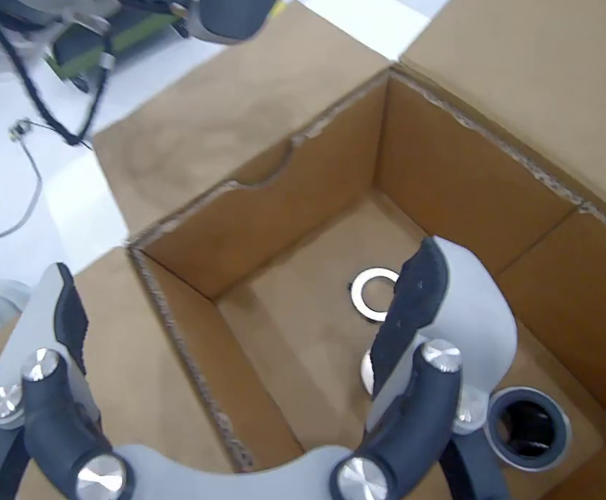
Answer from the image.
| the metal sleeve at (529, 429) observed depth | 10.8 inches |
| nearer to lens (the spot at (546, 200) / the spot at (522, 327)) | The spot at (546, 200) |
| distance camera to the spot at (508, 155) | 8.6 inches |
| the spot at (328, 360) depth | 13.0 inches |
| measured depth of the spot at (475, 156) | 9.4 inches |
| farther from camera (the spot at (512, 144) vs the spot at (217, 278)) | The spot at (217, 278) |
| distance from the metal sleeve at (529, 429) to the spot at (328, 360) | 6.3 inches |
